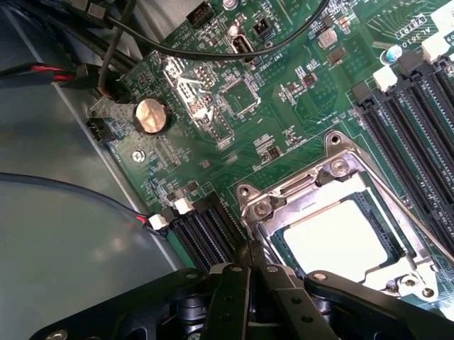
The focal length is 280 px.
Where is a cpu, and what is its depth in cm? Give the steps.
Location: (335, 236)
Edges: (301, 267), (371, 226)
Size in the image = sqrt((371 - 301)^2 + (267 - 226)^2) = 81 px
True size: about 4.3 cm
Distance = focal length * true size / size in the image = 280 * 4.3 / 81 = 14.9 cm
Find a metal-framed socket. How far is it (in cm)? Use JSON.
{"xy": [334, 171], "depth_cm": 14.0}
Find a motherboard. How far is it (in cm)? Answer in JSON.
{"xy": [233, 91], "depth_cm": 15.2}
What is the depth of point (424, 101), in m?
0.12
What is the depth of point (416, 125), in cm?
12.8
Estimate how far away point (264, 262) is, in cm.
12.4
